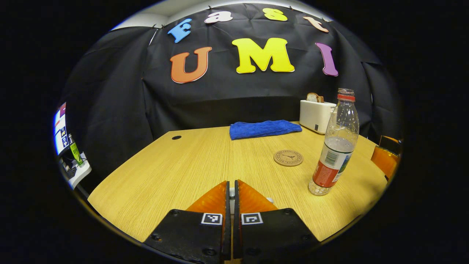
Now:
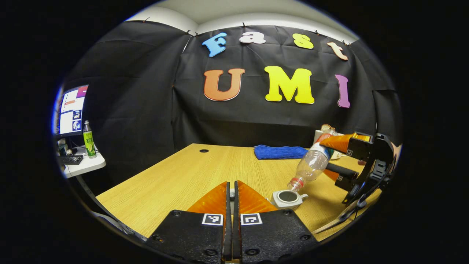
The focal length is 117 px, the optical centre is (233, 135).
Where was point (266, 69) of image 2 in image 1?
[233, 42]
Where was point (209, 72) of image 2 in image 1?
[175, 57]
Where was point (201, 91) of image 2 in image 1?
[169, 77]
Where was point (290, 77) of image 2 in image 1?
[262, 47]
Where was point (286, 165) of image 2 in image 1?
[265, 144]
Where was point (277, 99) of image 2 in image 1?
[250, 70]
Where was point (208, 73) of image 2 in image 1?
[174, 58]
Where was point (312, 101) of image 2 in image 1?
[292, 69]
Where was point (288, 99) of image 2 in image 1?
[263, 69]
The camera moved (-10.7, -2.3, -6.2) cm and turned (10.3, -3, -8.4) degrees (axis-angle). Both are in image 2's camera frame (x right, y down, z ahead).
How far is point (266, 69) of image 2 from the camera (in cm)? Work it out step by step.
In image 1: (233, 42)
Lens distortion: too large to triangulate
Estimated depth ≈ 66.5 cm
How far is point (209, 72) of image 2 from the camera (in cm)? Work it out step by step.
In image 1: (175, 57)
Lens distortion: too large to triangulate
Estimated depth ≈ 76.1 cm
